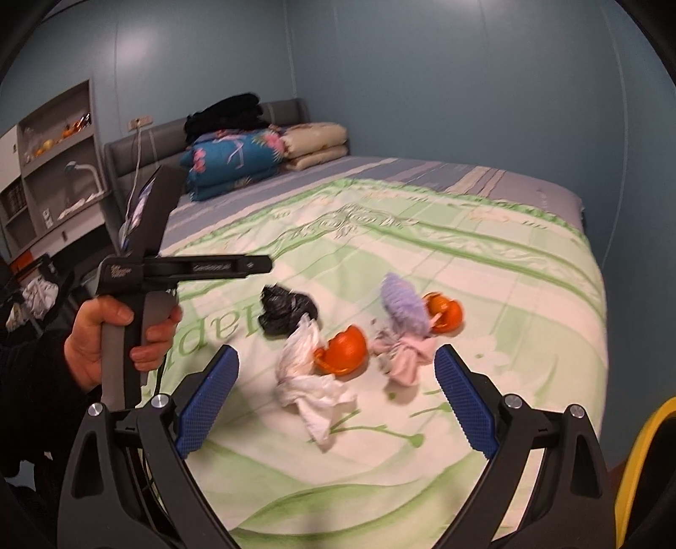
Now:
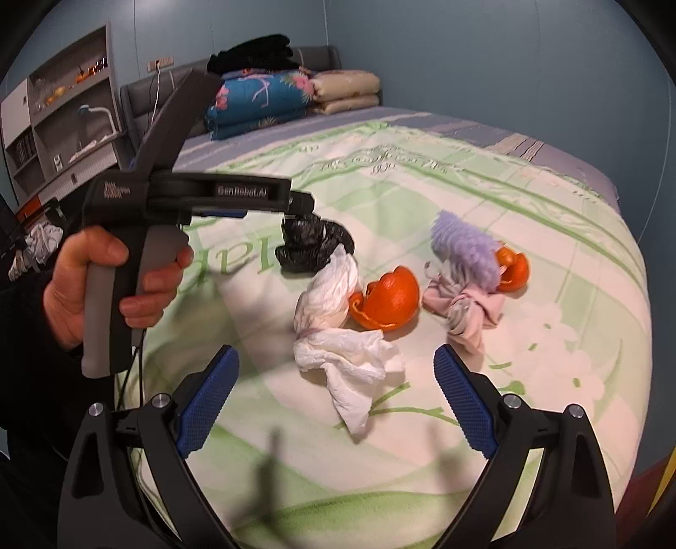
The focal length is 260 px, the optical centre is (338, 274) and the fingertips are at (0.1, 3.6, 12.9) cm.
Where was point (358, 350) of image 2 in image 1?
[317, 388]
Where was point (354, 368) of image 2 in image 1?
[316, 400]
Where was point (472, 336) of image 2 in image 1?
[400, 373]
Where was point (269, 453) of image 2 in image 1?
[263, 462]
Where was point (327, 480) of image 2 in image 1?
[306, 478]
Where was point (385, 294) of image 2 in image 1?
[339, 347]
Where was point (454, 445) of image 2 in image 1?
[397, 451]
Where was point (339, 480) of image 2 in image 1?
[315, 478]
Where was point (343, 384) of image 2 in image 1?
[309, 411]
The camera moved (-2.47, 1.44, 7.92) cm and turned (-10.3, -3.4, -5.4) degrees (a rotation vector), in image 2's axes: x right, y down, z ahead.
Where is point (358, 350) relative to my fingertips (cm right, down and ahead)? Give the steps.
Same point in image 1: (317, 388)
Lens distortion: too large to triangulate
Depth by eye ~ 14.5 cm
Right of the camera ~ 1.2 cm
Down from the camera ~ 4.4 cm
Offset = (right, down, depth) - fingertips = (1.2, 4.4, 14.5) - (0.1, 3.6, 12.9) = (1.1, 0.8, 1.6) cm
If I closed now, would that point be between the fingertips? maybe
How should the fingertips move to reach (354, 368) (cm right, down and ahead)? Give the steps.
Same point in image 1: (316, 400)
Lens distortion: too large to triangulate
Depth by eye ~ 14.2 cm
Right of the camera ~ 0.9 cm
Down from the camera ~ 5.3 cm
Offset = (right, down, depth) - fingertips = (0.9, 5.3, 14.2) - (0.1, 3.6, 12.9) = (0.8, 1.7, 1.3) cm
If I closed now, would that point be between the fingertips? no
